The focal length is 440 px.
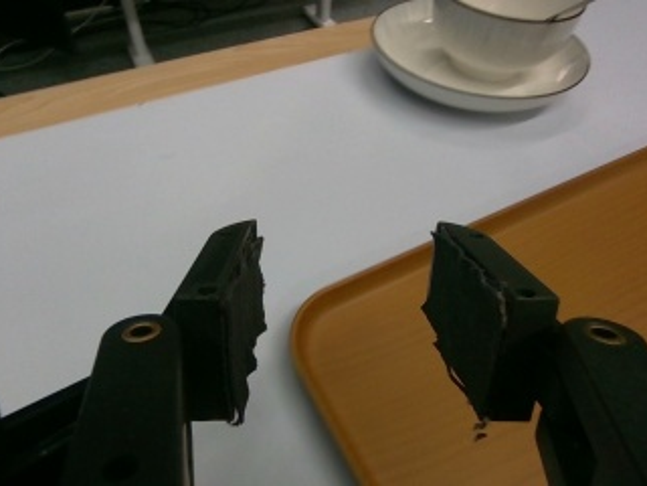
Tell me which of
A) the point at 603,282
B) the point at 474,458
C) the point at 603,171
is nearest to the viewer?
the point at 474,458

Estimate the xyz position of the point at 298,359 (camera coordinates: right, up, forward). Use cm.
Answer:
(-1.2, -5.3, 20.1)

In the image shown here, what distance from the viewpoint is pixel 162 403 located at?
0.056m

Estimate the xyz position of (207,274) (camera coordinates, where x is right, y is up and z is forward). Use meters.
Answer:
(-0.022, -0.006, 0.083)

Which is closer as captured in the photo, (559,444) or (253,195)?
(559,444)

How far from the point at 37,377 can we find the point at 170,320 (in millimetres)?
178

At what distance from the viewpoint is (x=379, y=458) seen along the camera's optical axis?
0.612 ft

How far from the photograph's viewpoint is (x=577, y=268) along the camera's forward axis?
0.260 m

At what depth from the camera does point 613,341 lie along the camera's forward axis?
0.071 meters

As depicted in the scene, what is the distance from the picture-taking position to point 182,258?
252mm

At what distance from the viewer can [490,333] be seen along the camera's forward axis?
3.14 inches

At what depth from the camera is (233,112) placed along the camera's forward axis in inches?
13.68

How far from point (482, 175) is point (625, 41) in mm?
294

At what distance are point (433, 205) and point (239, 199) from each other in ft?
0.417

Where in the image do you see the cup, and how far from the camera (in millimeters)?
[502, 31], 319 millimeters

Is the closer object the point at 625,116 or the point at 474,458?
the point at 474,458

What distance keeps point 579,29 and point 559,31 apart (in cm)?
19.5

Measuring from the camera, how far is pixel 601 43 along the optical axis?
0.457 meters
